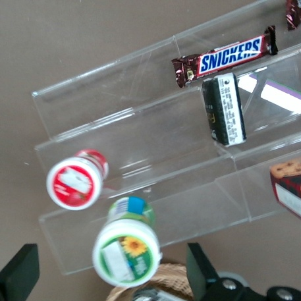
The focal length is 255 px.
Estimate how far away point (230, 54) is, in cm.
34.5
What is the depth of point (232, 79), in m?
0.262
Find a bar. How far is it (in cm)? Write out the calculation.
Location: (225, 57)
Opposite edges: (176, 73), (275, 39)
Size in pixels = √((275 − 176)² + (73 − 39)²) = 105 px
Physical size ≈ 13.9 cm
Distance from the camera = focal length × physical size ÷ size in pixels = 255 × 13.9 ÷ 105 = 33.8 cm
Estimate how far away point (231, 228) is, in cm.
44.5
